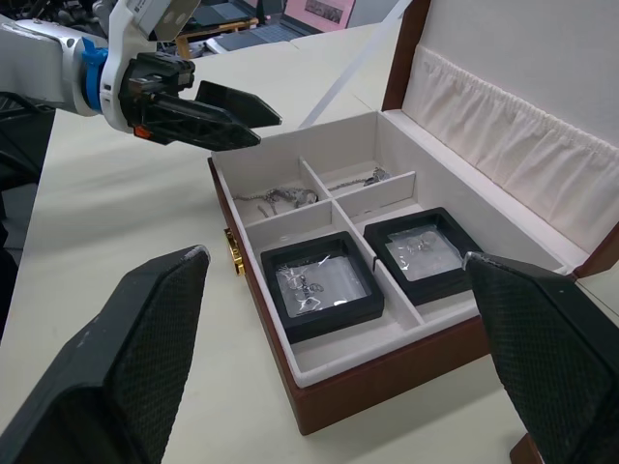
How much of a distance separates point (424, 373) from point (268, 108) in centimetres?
23.9

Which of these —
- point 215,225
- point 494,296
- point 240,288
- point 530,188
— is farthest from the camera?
point 215,225

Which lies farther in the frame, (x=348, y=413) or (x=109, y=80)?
(x=109, y=80)

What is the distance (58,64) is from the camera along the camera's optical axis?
0.899ft

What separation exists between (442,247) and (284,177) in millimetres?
154

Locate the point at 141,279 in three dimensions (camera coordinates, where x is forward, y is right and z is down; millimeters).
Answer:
(74, -33, 10)

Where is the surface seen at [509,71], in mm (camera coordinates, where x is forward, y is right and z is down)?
(252, 136, -108)

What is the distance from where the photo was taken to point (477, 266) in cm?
9.5

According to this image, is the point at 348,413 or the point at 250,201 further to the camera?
the point at 250,201

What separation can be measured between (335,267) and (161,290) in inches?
8.55

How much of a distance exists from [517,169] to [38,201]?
44.7cm

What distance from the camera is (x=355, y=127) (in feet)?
1.162

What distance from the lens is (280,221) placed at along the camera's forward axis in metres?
0.299

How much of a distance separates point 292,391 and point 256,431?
57mm

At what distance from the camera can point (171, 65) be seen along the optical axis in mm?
284

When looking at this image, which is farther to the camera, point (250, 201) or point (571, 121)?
point (250, 201)

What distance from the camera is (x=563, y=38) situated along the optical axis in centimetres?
21.5

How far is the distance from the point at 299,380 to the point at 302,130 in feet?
0.755

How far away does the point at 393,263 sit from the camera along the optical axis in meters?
0.269

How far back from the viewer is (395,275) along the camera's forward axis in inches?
10.24

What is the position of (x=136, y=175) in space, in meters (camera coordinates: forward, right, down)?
(0.412, -0.187, -0.061)

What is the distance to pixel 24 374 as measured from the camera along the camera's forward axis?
0.250m

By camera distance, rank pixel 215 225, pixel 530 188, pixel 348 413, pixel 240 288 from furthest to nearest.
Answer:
pixel 215 225, pixel 240 288, pixel 530 188, pixel 348 413
